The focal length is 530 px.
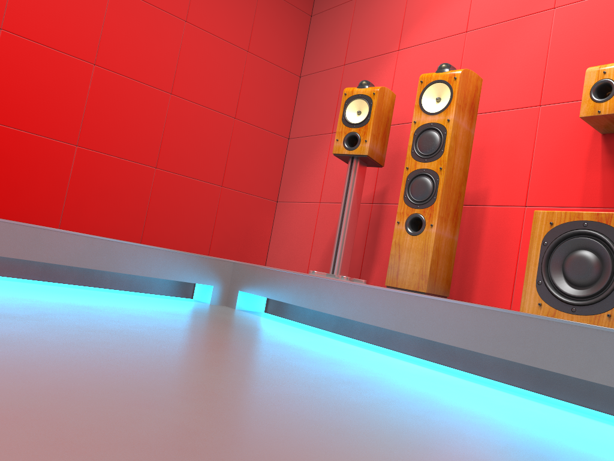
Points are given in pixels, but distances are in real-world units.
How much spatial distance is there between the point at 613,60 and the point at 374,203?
1.45 metres

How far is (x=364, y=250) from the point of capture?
3290 mm

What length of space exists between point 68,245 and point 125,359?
55.0 inches

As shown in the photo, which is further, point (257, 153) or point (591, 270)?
point (257, 153)

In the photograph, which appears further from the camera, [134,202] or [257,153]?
[257,153]

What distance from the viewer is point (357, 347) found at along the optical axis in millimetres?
2124

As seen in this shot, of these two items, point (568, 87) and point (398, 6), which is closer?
point (568, 87)

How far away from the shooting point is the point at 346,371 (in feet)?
4.94

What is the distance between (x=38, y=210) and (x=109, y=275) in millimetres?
703

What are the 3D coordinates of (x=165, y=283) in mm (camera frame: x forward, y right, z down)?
(2886, -770, 285)

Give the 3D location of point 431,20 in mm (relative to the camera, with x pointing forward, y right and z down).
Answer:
(3224, 754, -1271)

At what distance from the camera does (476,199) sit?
275cm

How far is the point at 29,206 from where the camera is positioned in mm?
2983

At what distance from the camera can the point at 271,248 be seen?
4020mm

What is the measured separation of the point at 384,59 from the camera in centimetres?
348

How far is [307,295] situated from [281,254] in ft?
4.99

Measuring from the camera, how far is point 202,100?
11.9ft

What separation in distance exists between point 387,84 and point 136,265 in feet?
6.32

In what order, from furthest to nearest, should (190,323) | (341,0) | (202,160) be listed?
1. (341,0)
2. (202,160)
3. (190,323)

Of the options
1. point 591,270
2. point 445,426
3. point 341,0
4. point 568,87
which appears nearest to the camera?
point 445,426

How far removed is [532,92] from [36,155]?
268 centimetres

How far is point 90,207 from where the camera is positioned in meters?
3.20

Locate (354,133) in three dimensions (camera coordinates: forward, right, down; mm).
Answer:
(2737, 245, -498)
